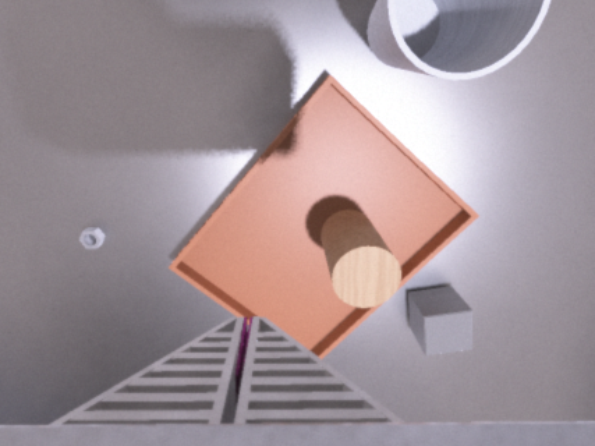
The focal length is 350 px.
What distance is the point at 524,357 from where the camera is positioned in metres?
0.356

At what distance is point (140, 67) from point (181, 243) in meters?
0.142

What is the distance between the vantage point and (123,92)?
0.258 m

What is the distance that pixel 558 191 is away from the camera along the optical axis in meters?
0.298

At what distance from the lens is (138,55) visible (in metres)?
0.249

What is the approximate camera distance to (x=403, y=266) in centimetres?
31.3

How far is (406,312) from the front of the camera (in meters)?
0.334

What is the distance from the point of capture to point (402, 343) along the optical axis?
0.346 m

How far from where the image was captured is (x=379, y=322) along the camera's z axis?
0.337 m

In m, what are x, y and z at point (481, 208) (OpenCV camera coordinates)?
(0.152, -0.012, 0.301)

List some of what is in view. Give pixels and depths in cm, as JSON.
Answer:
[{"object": "block", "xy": [441, 321], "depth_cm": 29.1}, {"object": "tray", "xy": [294, 208], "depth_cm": 29.1}, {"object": "cylinder", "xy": [358, 259], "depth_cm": 22.7}, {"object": "nut", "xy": [88, 240], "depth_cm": 29.4}]

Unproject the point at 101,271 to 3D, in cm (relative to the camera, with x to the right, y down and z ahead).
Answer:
(-17.6, 4.3, 30.8)
